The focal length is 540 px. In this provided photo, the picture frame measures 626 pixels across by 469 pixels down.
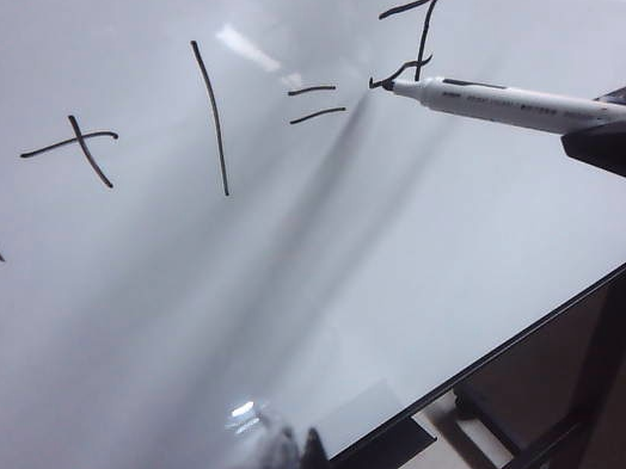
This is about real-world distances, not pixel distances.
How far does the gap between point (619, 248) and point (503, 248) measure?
0.663ft

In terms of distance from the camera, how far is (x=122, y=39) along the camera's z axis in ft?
0.655

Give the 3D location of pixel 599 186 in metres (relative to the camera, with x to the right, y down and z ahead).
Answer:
(0.240, -0.040, 0.442)

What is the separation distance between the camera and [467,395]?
112.3cm

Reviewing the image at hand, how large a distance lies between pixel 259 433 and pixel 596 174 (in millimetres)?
329

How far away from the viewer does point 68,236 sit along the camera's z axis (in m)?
0.228

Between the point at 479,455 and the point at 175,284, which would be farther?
the point at 479,455

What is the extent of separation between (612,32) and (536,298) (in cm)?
24.5

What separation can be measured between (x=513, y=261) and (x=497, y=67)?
0.604 feet

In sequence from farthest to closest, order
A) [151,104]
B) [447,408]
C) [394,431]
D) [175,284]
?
1. [447,408]
2. [394,431]
3. [175,284]
4. [151,104]

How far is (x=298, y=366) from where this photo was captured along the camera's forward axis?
0.355 meters

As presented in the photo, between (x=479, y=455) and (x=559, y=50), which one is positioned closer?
(x=559, y=50)

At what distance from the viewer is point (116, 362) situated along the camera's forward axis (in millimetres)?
274

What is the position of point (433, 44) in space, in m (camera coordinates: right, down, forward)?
(0.061, -0.096, 0.272)

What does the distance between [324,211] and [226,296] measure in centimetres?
6.9

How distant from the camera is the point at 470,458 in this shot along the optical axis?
1107 mm

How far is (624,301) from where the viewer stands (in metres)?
0.636

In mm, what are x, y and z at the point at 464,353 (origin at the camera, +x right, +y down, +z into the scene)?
(134, 106, 472)

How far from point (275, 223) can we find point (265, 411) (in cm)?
14.7

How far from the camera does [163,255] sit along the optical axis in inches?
10.07

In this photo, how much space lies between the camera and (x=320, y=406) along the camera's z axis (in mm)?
393

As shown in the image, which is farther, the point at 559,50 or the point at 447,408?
the point at 447,408

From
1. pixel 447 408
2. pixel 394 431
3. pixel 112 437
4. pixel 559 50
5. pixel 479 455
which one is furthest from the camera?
pixel 447 408
